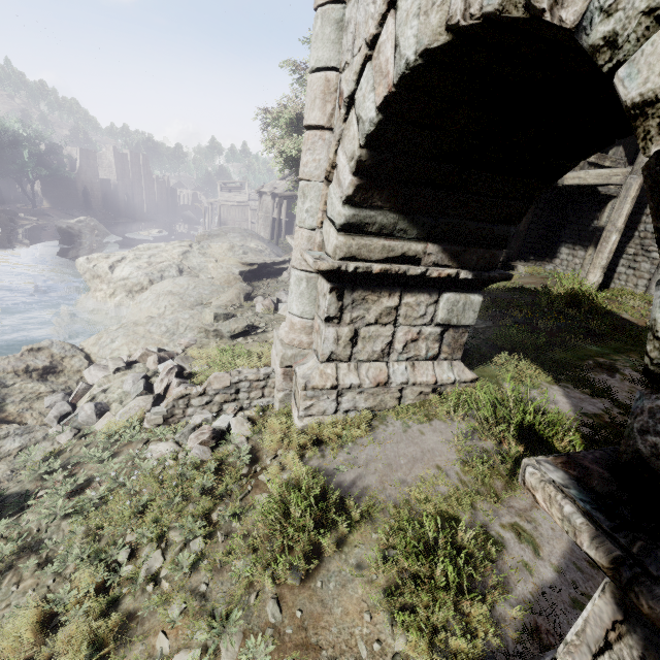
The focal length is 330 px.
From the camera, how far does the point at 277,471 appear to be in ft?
14.0

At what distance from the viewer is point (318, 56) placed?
160 inches

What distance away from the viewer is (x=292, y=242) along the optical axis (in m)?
5.46

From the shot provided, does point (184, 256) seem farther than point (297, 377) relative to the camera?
Yes

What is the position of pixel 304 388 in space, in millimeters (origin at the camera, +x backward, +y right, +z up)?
(-4758, -364, -840)

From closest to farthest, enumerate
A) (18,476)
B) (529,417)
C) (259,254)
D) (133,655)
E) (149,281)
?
1. (133,655)
2. (529,417)
3. (18,476)
4. (149,281)
5. (259,254)

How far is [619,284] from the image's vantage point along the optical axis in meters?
11.5

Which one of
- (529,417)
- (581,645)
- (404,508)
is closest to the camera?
(581,645)

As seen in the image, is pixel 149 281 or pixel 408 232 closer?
pixel 408 232

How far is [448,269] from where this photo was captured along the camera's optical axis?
4.62 m

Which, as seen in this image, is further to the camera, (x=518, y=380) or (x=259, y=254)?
(x=259, y=254)

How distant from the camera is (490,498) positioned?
145 inches

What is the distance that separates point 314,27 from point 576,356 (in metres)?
6.95

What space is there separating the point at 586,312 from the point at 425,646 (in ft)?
30.7

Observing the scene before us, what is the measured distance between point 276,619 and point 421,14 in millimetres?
4730

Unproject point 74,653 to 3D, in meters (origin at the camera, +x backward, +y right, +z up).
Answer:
(-2.67, -2.07, -2.62)

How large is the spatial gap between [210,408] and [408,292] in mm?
3757

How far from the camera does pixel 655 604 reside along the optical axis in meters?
0.78

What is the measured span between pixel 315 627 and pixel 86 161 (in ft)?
243

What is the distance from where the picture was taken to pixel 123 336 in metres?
8.99

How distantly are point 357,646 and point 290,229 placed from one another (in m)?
45.0

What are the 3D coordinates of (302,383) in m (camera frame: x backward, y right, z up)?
(-4.76, -0.39, -0.77)

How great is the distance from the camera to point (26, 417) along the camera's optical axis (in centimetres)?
663
